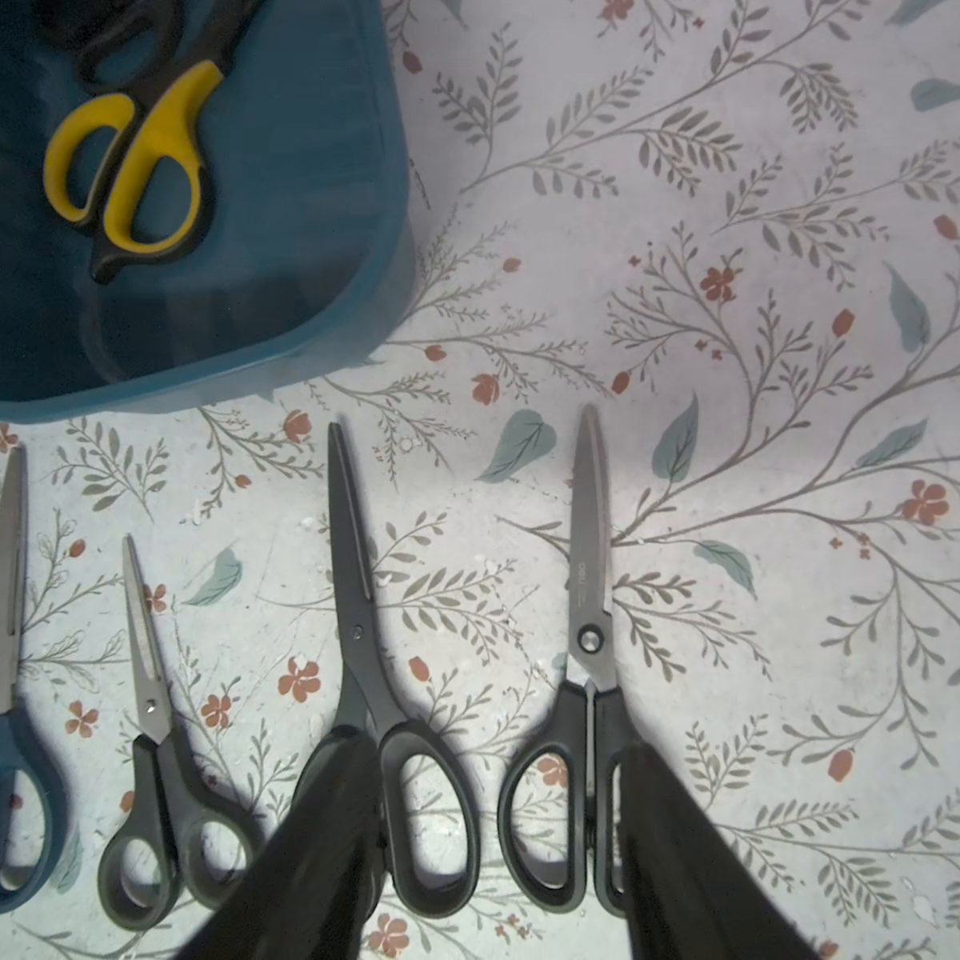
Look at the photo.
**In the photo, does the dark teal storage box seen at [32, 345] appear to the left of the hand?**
Yes

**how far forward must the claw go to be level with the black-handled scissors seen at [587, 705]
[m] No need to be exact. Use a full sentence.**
For the fingertips to be even with the black-handled scissors seen at [587, 705], the arm must advance 0.08 m.

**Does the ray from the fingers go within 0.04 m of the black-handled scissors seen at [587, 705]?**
No

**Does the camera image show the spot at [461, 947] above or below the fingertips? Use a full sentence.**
In the camera image, the spot at [461, 947] is below the fingertips.

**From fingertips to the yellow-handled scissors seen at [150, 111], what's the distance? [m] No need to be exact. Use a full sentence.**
The straight-line distance between the gripper tips and the yellow-handled scissors seen at [150, 111] is 0.28 m.

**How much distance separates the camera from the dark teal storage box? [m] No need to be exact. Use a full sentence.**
The camera is separated from the dark teal storage box by 0.21 m.

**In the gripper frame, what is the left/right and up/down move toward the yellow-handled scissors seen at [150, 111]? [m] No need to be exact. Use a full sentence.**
The in-plane displacement from the gripper axis to the yellow-handled scissors seen at [150, 111] amounts to 0.15 m left and 0.11 m up.

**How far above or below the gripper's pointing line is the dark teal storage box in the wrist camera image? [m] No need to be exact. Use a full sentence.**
Looking through the wrist camera, the vertical separation between the gripper's forward line and the dark teal storage box is 0.04 m up.

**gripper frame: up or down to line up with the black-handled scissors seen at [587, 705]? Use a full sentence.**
In the gripper's own frame, pointing straight at the black-handled scissors seen at [587, 705] requires the gripper to move down.

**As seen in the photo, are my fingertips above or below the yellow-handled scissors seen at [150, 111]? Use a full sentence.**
The fingertips appear below the yellow-handled scissors seen at [150, 111] in the photo.

